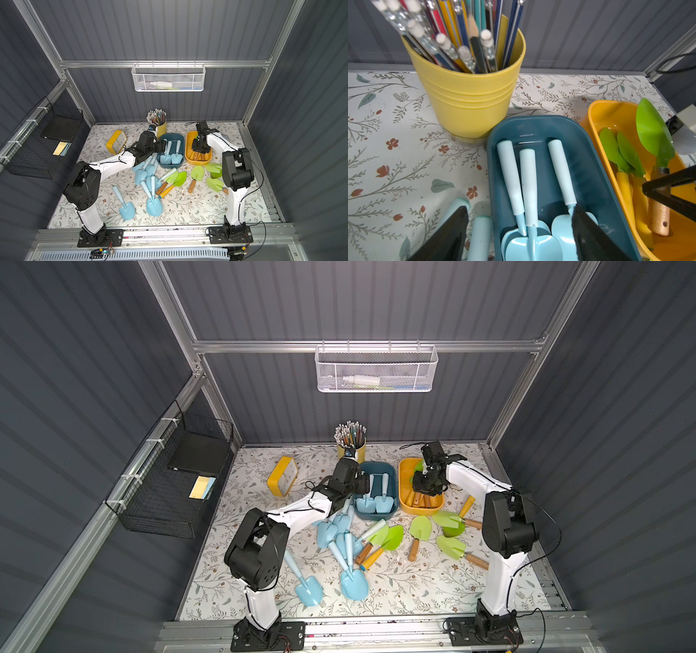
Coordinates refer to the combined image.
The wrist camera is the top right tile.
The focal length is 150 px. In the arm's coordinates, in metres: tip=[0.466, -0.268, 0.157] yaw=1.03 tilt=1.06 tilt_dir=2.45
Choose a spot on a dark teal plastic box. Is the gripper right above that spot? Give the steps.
Dark teal plastic box: at (535, 122)
Going straight down, the gripper lands at: (494, 222)
Gap right in the picture ~ 0.050 m
Gap up in the picture ~ 0.131 m
Picture right, in the arm's axes = (cos(yaw), sin(yaw)) = (cos(1.03), sin(1.03)) = (0.515, 0.857)
Picture up, in the arm's axes = (-sin(yaw), cos(yaw)) = (-0.857, 0.515)
Move = gap right * picture right + gap up * picture up = 0.050 * (0.515, 0.857) + 0.131 * (-0.857, 0.515) = (-0.087, 0.110) m
Goal = tip + move = (0.466, -0.268) + (-0.087, 0.110) = (0.379, -0.158) m
Length of the move = sqrt((-0.087)**2 + 0.110**2) = 0.140 m
Lined up (within 0.02 m)? 0.140 >= 0.02, so no
